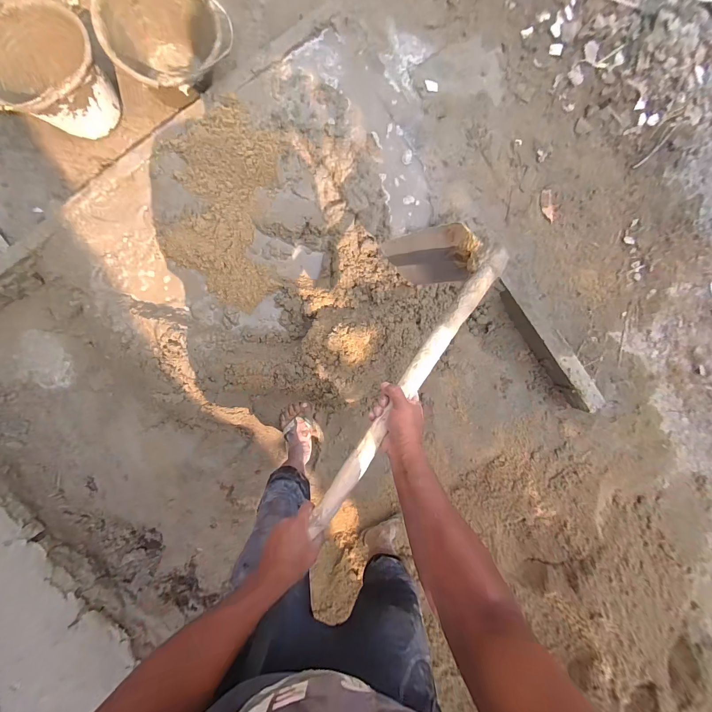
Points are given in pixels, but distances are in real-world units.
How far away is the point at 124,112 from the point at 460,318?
1248 mm

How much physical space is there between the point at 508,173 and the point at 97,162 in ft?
4.60

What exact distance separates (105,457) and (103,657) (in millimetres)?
604

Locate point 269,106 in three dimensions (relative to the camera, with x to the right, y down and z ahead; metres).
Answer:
(-0.258, -0.739, 0.952)

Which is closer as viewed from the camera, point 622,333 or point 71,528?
point 71,528

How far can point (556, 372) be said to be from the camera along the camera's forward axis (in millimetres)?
1177

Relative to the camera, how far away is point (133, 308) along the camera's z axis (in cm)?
94.8

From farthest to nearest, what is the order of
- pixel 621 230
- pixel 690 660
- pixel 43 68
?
pixel 690 660, pixel 621 230, pixel 43 68

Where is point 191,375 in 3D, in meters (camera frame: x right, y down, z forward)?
(-0.493, 0.059, 0.962)

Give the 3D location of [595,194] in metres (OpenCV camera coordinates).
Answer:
(0.889, -0.597, 1.188)

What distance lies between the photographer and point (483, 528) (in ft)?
4.07

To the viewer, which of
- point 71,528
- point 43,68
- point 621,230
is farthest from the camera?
point 621,230

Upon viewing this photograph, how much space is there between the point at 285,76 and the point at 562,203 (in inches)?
40.89

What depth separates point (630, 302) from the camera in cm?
125.3

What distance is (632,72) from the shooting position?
1.15 metres

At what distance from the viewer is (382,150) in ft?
3.30

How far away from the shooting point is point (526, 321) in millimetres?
1115

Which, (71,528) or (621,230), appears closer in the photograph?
(71,528)

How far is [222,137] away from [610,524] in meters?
2.00

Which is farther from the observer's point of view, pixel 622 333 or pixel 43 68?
pixel 622 333

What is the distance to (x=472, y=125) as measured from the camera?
1138 millimetres

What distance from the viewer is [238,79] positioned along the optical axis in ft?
3.10

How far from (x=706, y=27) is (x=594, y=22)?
0.41 metres
